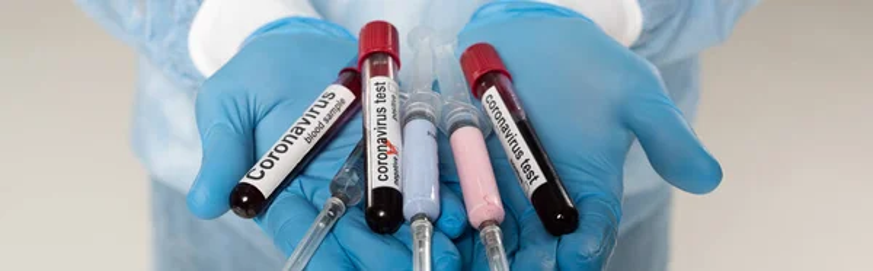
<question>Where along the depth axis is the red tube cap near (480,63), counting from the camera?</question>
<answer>0.776 m.</answer>
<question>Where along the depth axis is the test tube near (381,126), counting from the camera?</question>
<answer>0.729 m.</answer>
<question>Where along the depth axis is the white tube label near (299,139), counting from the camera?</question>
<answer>0.728 m.</answer>
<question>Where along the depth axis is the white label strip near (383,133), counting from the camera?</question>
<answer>0.726 m.</answer>
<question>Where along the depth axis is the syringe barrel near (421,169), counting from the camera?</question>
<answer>0.711 m.</answer>
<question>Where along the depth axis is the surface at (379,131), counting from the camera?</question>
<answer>0.727 m.</answer>
